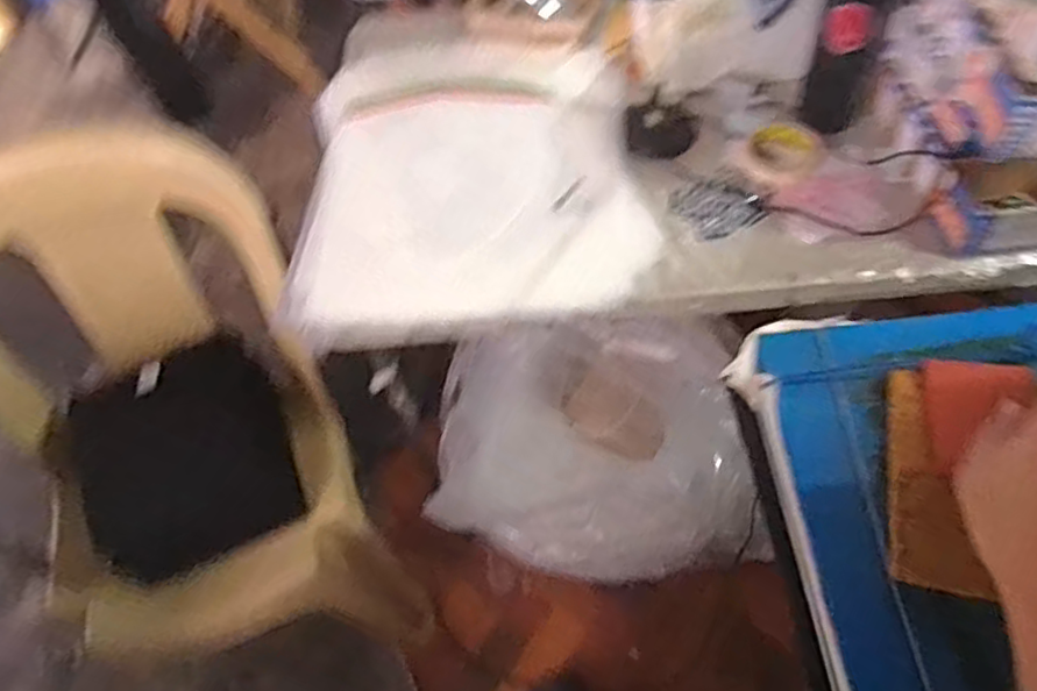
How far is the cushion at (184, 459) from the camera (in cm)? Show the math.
Endpoints: (82, 507), (286, 415)
True size ≈ 31.8 cm
Apparent size = √((286 - 82)² + (507 - 415)²) = 224 px
Focal length ≈ 760 px
Distance = focal length · true size / apparent size = 760 · 31.8 / 224 = 107.9 cm
